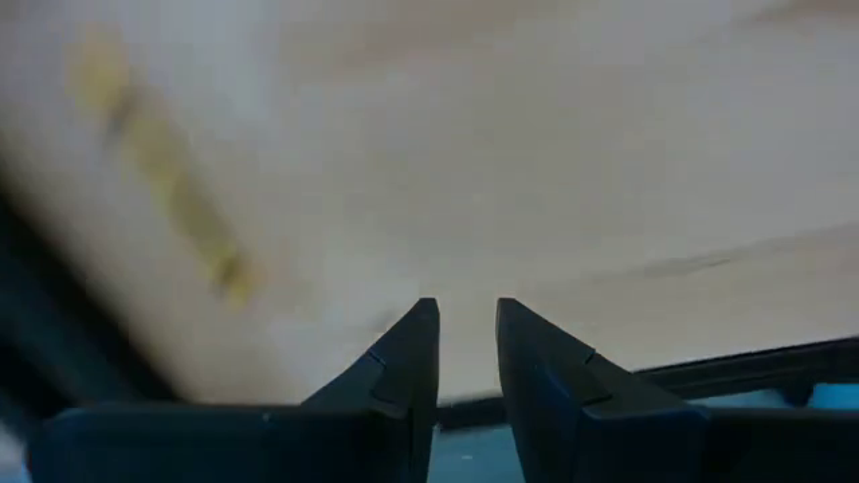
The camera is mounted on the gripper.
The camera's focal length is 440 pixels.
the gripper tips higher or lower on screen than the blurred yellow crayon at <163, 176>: lower
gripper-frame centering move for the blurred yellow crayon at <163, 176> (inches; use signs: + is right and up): (-4, 1)
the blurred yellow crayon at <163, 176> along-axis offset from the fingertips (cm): 5
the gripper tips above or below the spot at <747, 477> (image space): above
